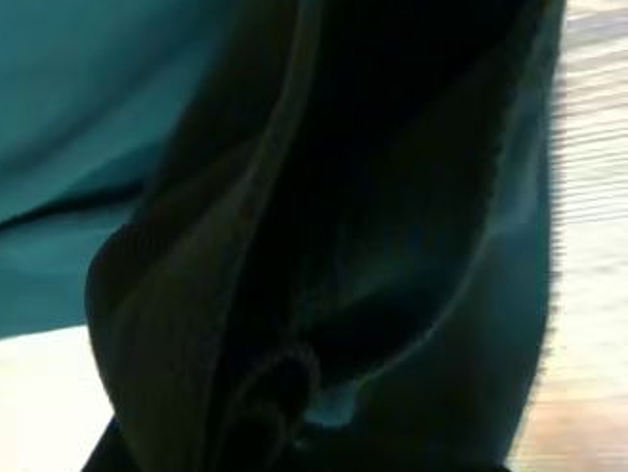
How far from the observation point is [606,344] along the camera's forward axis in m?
0.263

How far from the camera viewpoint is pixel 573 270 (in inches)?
9.54

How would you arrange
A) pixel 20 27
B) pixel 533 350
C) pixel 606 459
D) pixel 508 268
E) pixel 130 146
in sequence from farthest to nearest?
pixel 606 459 → pixel 533 350 → pixel 508 268 → pixel 130 146 → pixel 20 27

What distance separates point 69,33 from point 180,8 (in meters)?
0.037

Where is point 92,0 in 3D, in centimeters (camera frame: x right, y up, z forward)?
(-6.9, 7.3, 18.0)

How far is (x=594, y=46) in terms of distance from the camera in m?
0.195

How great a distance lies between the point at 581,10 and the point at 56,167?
171 millimetres

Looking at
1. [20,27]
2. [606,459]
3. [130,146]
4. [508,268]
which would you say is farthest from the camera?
[606,459]

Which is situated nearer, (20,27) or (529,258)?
(20,27)

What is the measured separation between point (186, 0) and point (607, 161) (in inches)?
5.65

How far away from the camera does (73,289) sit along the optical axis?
9.73 inches

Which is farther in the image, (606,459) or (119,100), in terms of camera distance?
(606,459)

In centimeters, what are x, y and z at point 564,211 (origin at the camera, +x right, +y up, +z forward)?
(8.2, 0.9, 22.8)

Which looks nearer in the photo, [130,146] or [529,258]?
[130,146]

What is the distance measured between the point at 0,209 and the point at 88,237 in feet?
0.113

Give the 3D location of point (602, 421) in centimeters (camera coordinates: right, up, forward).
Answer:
(11.6, -7.6, 28.8)

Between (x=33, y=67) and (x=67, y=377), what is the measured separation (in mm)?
158

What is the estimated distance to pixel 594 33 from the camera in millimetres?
193

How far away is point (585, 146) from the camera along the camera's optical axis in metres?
0.214

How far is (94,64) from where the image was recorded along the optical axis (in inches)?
7.49

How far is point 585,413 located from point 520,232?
0.104 metres

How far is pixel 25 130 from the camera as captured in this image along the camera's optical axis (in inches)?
7.82

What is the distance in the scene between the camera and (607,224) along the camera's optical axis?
23.1cm
